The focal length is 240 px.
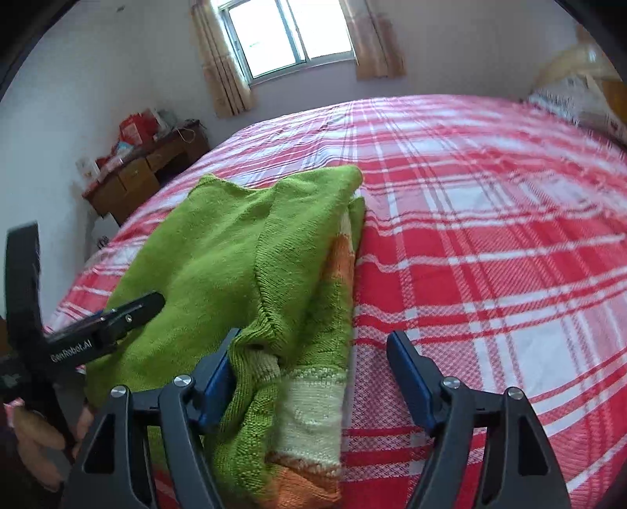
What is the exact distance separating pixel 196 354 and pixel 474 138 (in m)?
0.47

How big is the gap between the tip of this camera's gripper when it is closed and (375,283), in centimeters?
4.9

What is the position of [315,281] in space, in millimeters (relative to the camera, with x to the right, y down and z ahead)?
(0, 6, 123)

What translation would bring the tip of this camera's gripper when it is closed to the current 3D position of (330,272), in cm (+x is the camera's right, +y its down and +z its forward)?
(0.7, -3.5, 0.0)

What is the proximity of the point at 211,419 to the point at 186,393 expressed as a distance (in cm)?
1.2

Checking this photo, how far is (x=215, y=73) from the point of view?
1371mm

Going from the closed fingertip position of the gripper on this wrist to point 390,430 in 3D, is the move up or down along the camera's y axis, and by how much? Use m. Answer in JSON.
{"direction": "down", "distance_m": 0.034}

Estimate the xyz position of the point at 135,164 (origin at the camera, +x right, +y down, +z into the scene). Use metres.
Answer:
(-1.237, -0.718, 1.192)

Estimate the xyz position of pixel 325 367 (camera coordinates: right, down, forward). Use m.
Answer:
(0.004, 0.042, 0.096)

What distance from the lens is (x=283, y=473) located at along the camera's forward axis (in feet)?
0.20

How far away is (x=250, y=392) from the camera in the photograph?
0.279ft

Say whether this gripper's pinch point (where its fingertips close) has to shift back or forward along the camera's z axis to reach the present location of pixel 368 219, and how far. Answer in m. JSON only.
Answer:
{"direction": "forward", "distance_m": 0.061}

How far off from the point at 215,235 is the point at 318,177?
3.83 inches

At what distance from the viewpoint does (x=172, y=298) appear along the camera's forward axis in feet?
0.47

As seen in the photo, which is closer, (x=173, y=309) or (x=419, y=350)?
(x=419, y=350)

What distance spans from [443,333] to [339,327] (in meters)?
0.06

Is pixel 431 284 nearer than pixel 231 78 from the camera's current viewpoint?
Yes

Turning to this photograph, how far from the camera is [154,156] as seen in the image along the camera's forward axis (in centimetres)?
136.4

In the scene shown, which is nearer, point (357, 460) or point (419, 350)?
point (357, 460)

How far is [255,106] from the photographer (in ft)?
5.50

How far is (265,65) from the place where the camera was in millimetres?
1472

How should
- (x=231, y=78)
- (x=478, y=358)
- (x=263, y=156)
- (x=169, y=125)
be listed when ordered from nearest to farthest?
(x=478, y=358), (x=263, y=156), (x=231, y=78), (x=169, y=125)

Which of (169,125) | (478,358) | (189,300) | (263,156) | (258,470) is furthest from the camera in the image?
(169,125)

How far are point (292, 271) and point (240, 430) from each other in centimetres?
7.8

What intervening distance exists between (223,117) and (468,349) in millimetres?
2254

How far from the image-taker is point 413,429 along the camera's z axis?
0.268 ft

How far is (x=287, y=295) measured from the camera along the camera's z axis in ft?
0.36
